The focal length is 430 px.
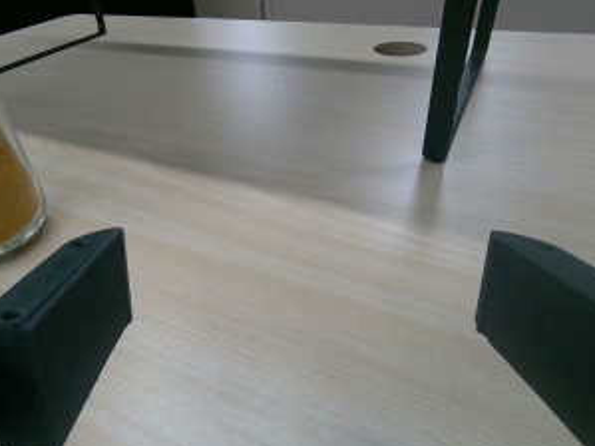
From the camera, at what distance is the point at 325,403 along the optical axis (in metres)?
0.162

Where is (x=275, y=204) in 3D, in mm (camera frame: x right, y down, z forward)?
(-14, -12, 267)

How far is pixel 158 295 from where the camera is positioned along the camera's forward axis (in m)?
0.207

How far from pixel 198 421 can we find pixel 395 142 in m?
0.242

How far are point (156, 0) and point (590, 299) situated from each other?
1.828m

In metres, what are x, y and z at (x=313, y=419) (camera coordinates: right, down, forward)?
(0.005, 0.071, 0.157)

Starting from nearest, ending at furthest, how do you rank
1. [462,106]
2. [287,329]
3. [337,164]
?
[287,329]
[337,164]
[462,106]

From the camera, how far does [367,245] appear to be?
0.232 meters

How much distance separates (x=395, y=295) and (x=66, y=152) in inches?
11.05

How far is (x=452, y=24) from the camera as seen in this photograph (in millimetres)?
233

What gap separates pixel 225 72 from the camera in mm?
475

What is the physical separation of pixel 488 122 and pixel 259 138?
0.178 m

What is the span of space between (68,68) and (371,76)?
37.4cm

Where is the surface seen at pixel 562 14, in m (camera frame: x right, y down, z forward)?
(0.787, -0.623, 1.347)

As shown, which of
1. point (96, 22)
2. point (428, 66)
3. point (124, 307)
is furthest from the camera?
point (96, 22)

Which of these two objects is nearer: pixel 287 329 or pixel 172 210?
pixel 287 329

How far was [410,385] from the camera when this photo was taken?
0.168 meters

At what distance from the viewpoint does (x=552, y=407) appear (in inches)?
3.35

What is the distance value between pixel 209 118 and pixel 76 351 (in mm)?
328

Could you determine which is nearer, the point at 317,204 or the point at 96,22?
the point at 317,204

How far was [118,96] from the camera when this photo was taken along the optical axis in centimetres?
43.1

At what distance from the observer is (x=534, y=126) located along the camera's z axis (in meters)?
0.340

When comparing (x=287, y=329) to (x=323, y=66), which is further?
(x=323, y=66)
